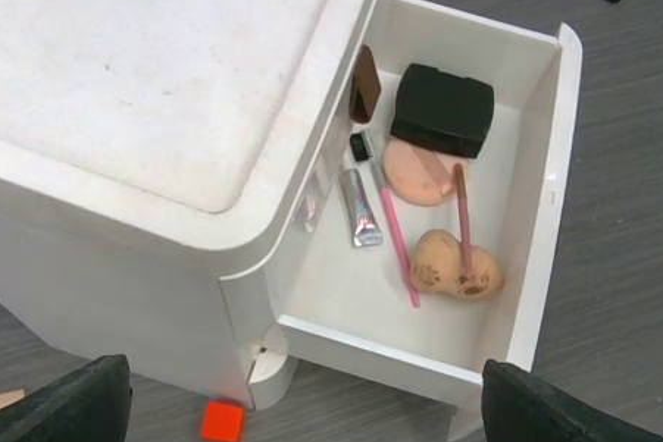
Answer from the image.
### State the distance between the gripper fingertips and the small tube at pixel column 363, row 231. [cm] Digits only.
27.1

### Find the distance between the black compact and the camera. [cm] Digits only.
42.0

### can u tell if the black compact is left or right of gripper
right

